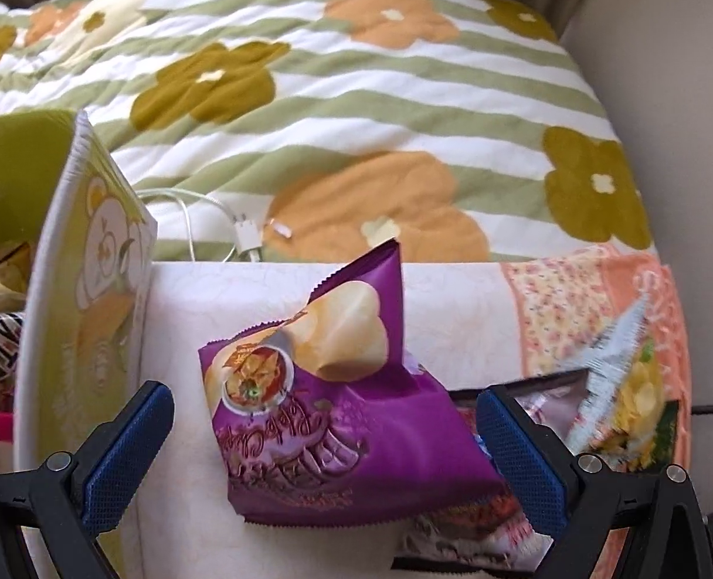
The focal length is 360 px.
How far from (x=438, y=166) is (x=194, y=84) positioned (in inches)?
14.70

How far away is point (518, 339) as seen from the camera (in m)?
0.22

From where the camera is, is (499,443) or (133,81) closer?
(499,443)

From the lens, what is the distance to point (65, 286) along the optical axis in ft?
0.32

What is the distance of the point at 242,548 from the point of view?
153 mm

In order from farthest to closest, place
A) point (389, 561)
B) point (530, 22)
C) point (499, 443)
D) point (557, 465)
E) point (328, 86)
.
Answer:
point (530, 22), point (328, 86), point (389, 561), point (499, 443), point (557, 465)

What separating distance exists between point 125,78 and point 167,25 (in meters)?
0.16

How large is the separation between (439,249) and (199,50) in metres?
0.51

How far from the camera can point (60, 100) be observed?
15.91 inches

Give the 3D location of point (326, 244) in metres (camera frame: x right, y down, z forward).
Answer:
(-0.032, -0.048, 0.382)

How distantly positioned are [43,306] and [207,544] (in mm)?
154

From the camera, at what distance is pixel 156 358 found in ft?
0.60

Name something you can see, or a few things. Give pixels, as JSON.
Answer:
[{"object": "purple bag", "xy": [326, 412]}]

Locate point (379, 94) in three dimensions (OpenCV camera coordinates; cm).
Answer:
(3.8, -28.1, 46.6)

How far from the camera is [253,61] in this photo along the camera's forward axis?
1.522 ft

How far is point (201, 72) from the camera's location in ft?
1.46

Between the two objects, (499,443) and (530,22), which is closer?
(499,443)

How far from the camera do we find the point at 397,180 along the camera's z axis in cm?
41.8
